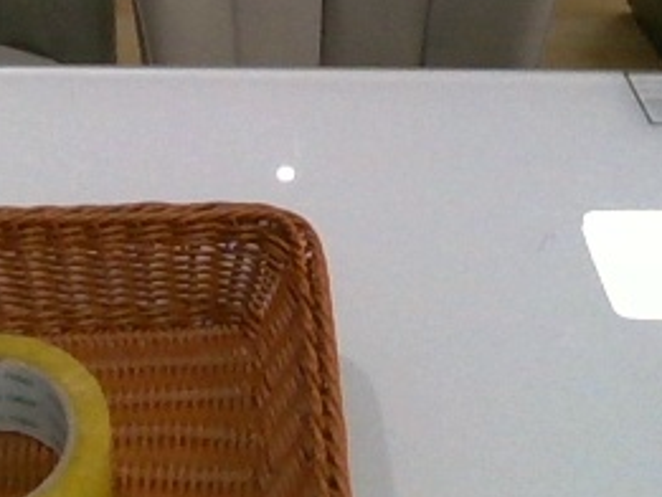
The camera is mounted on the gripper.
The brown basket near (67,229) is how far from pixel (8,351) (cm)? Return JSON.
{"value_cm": 8.6}
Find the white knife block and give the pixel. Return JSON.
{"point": null}
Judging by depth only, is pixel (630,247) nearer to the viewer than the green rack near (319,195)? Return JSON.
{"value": null}
